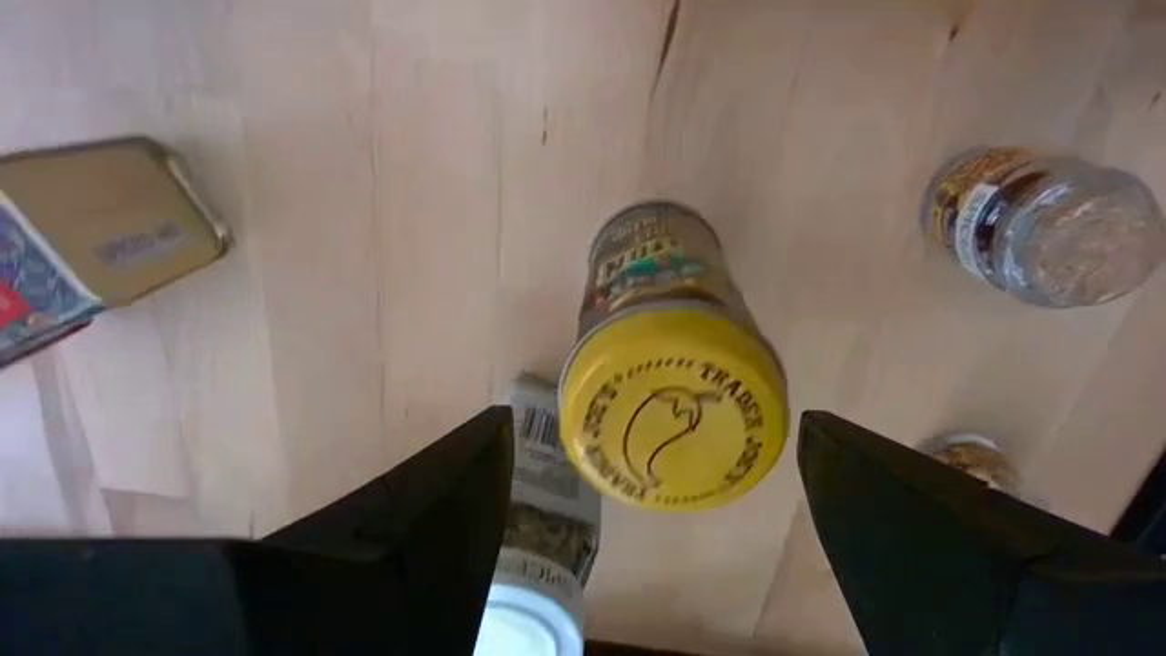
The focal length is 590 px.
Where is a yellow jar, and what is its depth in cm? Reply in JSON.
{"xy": [671, 403], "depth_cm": 12.2}
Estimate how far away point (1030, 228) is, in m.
0.161
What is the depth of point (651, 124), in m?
0.202
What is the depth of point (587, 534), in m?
0.180
